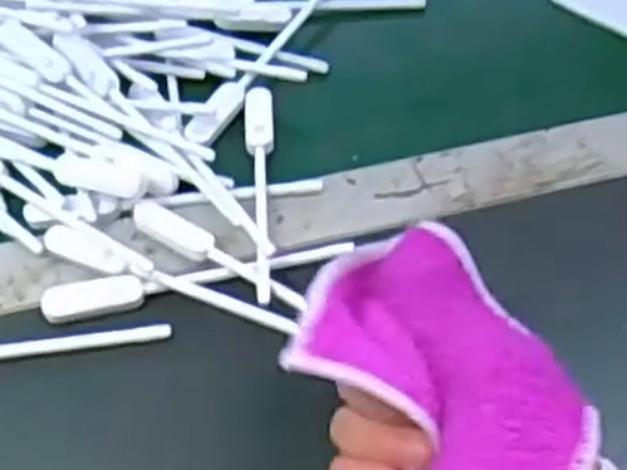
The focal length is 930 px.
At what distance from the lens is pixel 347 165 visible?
1.608ft

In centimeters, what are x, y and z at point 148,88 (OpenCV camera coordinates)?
(-8.6, -7.6, 49.7)

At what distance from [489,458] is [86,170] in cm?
25.6

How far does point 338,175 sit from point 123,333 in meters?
0.14

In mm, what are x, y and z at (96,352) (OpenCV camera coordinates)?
(-97, 53, 413)

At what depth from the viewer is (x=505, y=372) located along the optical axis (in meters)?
0.32

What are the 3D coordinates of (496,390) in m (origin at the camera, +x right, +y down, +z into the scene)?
(0.064, 0.054, 0.316)

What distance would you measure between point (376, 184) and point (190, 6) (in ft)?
0.51

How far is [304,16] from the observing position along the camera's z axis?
53.6cm

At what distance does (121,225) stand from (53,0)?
5.42 inches

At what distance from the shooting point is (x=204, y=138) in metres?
0.48

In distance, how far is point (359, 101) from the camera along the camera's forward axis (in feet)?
1.71

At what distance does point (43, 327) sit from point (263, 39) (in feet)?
0.68

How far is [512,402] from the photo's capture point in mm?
314

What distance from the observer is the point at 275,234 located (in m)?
0.45

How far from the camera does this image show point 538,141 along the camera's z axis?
49.2cm

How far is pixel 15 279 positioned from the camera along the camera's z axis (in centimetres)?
43.4
